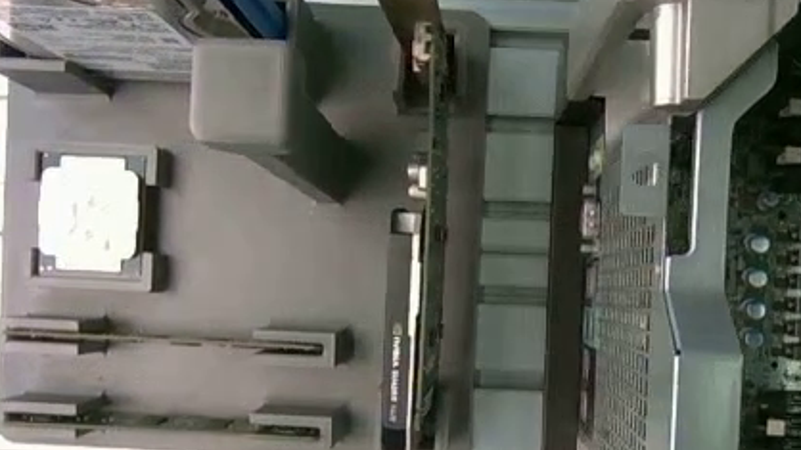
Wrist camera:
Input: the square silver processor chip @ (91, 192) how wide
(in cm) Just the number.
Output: 4.4
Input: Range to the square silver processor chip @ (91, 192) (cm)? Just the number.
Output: 32.7
